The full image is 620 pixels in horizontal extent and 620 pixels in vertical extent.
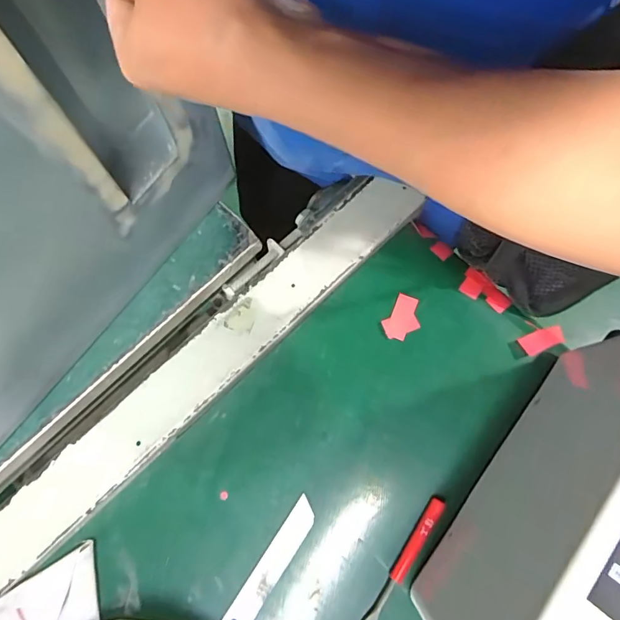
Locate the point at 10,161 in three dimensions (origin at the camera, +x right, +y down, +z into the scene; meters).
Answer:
(-0.146, -0.073, 0.218)

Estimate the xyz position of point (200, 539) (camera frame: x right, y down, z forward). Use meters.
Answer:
(-0.076, 0.160, 0.313)

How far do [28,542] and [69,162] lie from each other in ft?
1.072

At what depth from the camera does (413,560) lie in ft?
1.003

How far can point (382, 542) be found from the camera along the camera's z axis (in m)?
0.313

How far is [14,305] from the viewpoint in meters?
0.271

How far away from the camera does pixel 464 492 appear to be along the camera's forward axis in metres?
0.320

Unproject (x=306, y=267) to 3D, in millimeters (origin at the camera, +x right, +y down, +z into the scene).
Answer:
(-3, -34, 366)

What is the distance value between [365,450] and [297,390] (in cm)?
6.7

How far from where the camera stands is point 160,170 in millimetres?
315

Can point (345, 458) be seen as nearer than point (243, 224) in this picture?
Yes

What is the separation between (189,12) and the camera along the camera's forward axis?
149 millimetres

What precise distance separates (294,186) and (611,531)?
0.484 metres

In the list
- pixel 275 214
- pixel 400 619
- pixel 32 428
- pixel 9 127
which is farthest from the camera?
pixel 275 214

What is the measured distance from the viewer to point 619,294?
38.8 centimetres

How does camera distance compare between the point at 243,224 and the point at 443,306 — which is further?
the point at 243,224

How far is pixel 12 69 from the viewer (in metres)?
0.196

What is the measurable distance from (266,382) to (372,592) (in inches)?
6.33

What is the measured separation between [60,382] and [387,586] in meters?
0.284

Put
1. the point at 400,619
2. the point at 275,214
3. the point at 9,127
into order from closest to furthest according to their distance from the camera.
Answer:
the point at 9,127, the point at 400,619, the point at 275,214

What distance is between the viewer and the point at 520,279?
338mm

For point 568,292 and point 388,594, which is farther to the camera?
point 568,292

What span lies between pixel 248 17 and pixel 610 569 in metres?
0.242
